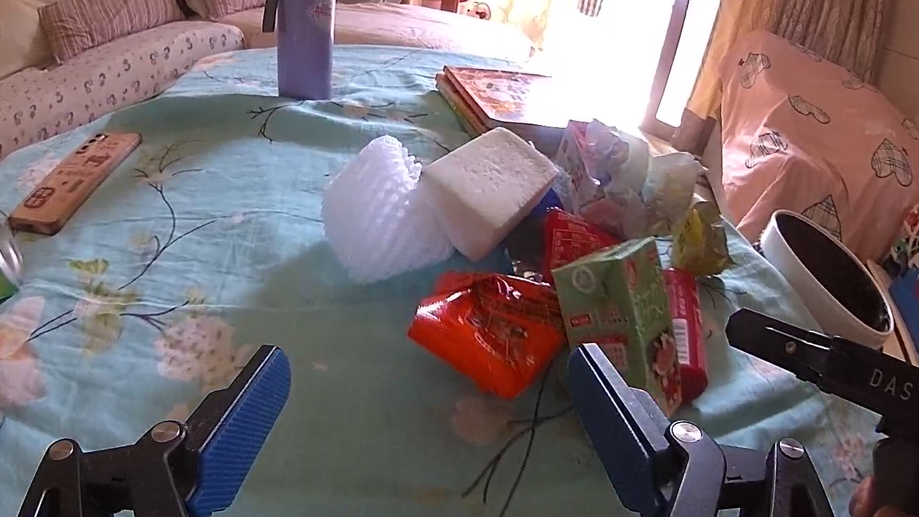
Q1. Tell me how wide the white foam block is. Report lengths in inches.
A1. 2.0

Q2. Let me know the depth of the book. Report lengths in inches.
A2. 17.0

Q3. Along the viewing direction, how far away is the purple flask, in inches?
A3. 14.2

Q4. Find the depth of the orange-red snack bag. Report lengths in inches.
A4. 6.5

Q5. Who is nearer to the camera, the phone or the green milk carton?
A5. green milk carton

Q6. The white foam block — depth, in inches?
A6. 8.0

